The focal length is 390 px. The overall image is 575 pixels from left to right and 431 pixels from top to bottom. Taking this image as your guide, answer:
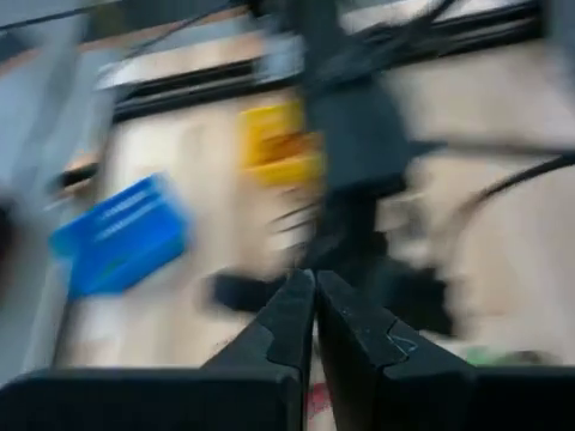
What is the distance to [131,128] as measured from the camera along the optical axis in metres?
0.675

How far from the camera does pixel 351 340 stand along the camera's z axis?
0.070m

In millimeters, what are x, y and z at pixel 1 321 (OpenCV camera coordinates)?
(-1115, 413, 1469)

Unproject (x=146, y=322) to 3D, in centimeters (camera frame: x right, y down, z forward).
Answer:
(-17.7, 13.4, 48.0)

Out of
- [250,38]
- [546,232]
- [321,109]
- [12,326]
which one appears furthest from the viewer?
[12,326]

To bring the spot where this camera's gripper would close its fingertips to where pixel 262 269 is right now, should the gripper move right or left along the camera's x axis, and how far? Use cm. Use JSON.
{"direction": "left", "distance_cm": 3.9}

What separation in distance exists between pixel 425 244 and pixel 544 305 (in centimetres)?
13.7

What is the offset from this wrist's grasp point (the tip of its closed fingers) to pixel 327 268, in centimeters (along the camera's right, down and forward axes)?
(1.9, 1.5, 14.8)

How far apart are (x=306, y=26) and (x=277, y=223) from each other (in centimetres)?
28.5

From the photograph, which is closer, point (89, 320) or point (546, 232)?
point (546, 232)

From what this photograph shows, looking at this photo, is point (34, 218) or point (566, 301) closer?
point (566, 301)

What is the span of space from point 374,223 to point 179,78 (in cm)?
57.0

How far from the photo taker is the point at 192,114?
668 mm

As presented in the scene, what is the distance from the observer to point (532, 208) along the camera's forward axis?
479 mm

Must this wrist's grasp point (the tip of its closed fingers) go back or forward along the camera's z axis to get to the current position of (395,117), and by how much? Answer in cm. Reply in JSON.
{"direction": "forward", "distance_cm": 9.7}

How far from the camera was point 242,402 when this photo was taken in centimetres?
3.5

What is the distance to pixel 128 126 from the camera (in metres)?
0.678

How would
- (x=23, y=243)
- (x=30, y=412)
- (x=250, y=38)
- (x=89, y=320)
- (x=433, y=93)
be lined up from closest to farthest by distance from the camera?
(x=30, y=412), (x=89, y=320), (x=433, y=93), (x=250, y=38), (x=23, y=243)

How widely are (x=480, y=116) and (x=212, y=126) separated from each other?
41.2cm

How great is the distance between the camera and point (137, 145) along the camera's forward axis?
0.651 m

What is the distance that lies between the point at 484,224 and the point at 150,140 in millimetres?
522

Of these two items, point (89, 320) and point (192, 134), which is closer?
point (89, 320)

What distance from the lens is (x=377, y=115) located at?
0.685 ft

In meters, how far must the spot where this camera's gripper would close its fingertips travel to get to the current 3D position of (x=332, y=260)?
0.149

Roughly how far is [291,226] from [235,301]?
0.298 meters

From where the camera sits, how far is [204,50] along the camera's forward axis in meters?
0.742

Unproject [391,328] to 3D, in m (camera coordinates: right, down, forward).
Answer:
(0.019, 0.021, 0.071)
